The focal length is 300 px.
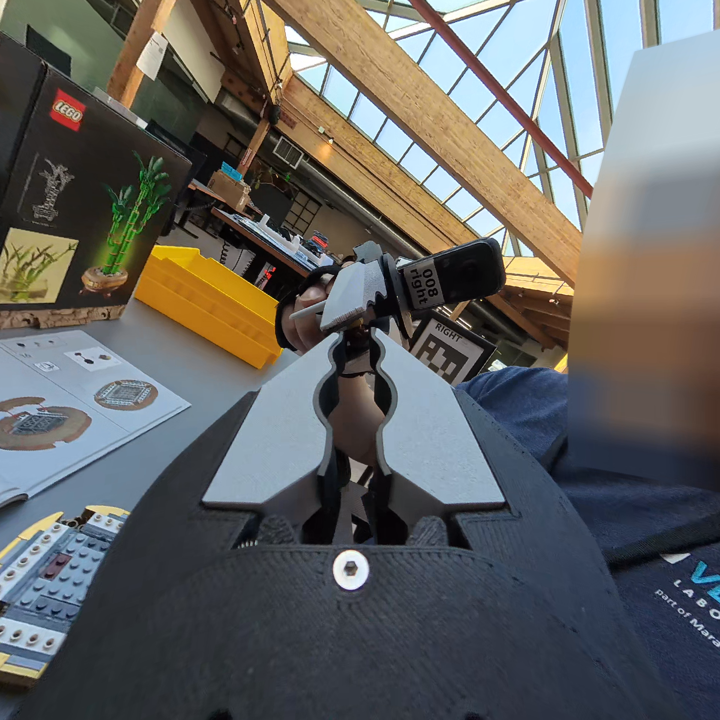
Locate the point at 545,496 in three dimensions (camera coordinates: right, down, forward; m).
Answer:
(0.040, 0.029, 0.065)

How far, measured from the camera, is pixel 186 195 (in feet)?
12.561

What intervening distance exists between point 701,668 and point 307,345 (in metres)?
0.306

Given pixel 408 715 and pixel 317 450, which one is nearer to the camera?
pixel 408 715

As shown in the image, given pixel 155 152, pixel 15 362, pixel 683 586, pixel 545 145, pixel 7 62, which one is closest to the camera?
pixel 683 586

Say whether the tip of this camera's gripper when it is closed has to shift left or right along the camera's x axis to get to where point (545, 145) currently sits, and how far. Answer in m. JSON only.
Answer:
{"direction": "right", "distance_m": 2.517}

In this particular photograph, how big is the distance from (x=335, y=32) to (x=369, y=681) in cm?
521.6

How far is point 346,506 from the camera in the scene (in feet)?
1.370

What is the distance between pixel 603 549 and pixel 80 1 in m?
7.074

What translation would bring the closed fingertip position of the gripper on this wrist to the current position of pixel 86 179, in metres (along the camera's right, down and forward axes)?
(-0.285, -0.174, 0.163)

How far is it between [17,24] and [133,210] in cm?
602.6

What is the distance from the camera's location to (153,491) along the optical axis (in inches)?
2.64

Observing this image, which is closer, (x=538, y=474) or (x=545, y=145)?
(x=538, y=474)

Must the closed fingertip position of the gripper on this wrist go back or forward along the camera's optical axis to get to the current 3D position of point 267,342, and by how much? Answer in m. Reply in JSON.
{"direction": "forward", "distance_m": 0.453}

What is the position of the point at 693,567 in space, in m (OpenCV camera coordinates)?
(0.215, 0.134, 0.194)

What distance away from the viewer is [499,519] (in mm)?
61

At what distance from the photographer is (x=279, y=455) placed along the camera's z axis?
7.5 cm

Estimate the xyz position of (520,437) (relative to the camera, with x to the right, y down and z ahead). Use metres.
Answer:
(0.183, 0.088, 0.345)

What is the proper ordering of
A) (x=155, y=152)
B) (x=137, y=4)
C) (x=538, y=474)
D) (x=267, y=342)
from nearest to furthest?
(x=538, y=474)
(x=155, y=152)
(x=267, y=342)
(x=137, y=4)

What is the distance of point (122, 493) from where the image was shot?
10.57 inches

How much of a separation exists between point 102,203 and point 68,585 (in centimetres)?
37.4

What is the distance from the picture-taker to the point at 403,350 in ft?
0.378

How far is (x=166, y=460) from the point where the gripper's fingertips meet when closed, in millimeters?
293

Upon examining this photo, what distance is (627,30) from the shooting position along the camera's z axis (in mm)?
4154

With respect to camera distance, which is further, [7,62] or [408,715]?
[7,62]

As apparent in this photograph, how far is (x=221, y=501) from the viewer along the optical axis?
0.065 m

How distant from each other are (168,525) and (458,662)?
0.056 meters
